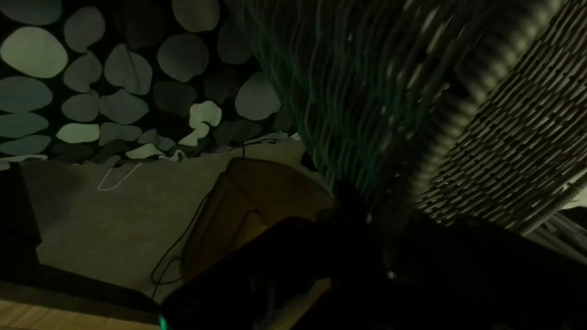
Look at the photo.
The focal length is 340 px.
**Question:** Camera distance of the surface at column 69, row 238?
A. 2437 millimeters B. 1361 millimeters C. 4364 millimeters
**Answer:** B

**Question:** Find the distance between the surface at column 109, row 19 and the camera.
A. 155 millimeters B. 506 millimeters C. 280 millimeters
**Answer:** C

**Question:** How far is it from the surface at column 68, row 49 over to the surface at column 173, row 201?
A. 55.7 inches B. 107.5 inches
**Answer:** A

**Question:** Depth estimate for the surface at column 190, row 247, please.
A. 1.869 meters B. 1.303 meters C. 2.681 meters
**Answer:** A

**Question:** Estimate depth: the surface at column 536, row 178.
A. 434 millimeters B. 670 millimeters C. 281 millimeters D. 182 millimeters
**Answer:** C

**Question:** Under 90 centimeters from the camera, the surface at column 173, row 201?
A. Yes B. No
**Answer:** B

